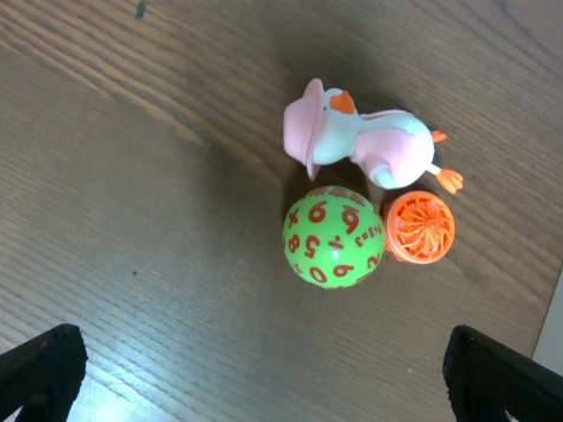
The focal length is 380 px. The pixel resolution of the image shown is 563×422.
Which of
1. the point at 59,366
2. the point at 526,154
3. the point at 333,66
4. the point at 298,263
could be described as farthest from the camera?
the point at 526,154

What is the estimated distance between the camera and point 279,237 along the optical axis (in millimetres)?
282

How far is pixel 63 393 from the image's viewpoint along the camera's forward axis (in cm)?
8.4

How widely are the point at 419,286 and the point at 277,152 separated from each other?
15.0 centimetres

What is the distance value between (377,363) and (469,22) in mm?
295

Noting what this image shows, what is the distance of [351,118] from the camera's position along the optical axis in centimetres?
25.3

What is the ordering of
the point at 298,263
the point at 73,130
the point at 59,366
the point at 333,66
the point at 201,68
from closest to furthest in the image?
the point at 59,366 → the point at 298,263 → the point at 73,130 → the point at 201,68 → the point at 333,66

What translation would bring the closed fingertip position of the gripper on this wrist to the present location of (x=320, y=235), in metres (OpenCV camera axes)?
(0.029, -0.020, 0.129)

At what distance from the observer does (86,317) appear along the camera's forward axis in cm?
25.0

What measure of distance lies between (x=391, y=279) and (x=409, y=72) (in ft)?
0.558

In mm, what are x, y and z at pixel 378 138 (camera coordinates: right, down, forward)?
(63, -47, 255)

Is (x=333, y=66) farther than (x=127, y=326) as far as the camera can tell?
Yes

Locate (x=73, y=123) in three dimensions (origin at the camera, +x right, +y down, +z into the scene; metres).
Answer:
(-0.149, -0.062, 0.262)

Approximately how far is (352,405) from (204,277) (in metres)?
0.142

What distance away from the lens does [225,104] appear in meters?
0.286

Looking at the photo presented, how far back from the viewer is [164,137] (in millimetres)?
274

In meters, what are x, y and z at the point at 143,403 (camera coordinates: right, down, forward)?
(-0.093, 0.131, 0.251)

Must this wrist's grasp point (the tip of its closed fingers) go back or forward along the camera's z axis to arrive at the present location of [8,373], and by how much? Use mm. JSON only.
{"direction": "back", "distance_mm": 28}

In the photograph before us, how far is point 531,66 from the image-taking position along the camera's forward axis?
34.4cm

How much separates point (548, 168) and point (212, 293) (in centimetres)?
29.8

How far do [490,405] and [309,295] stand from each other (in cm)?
20.1

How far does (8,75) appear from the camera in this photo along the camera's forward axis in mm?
257

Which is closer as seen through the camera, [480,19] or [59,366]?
[59,366]

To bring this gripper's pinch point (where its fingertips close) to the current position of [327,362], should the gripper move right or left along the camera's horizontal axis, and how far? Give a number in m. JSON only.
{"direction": "right", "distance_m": 0.040}

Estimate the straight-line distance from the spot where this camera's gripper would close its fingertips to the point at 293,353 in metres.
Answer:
0.193

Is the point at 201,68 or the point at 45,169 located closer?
the point at 45,169

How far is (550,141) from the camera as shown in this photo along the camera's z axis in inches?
13.32
